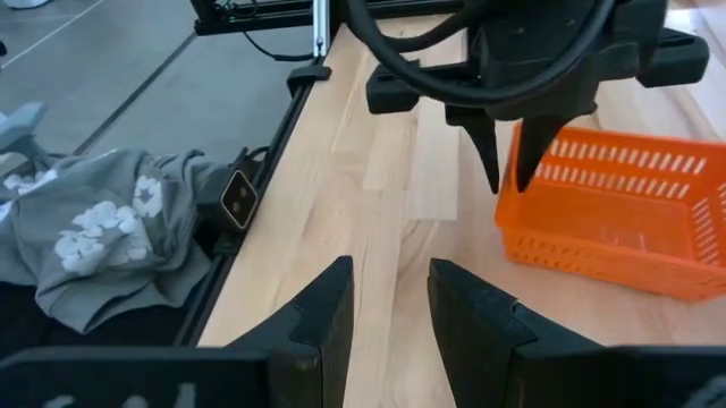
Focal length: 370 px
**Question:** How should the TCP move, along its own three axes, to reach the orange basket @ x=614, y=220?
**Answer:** Right 19.5cm / down 6.0cm / forward 18.0cm

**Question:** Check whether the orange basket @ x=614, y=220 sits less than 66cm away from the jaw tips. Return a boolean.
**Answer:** True

